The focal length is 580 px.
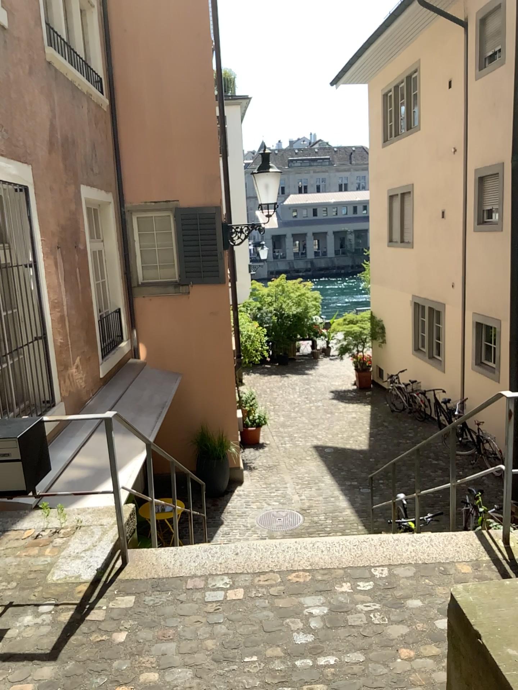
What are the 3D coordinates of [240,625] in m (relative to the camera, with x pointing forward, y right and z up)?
(2.71, -0.09, -1.33)

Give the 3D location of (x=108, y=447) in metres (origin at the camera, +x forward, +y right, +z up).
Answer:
(3.19, -0.84, -0.58)

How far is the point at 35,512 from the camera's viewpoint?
3.98 metres

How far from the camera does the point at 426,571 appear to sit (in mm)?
3055

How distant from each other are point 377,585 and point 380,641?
43 cm

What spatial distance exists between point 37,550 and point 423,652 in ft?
7.46

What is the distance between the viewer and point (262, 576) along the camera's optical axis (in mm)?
3078

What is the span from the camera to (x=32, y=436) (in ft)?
9.71

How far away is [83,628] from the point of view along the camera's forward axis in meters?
2.73

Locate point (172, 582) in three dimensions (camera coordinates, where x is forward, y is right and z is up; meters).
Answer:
(3.06, -0.46, -1.27)

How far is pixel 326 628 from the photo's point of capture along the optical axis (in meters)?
2.66

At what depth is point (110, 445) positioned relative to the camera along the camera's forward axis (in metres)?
3.20

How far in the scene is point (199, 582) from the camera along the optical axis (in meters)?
3.05

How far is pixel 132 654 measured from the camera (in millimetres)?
2568
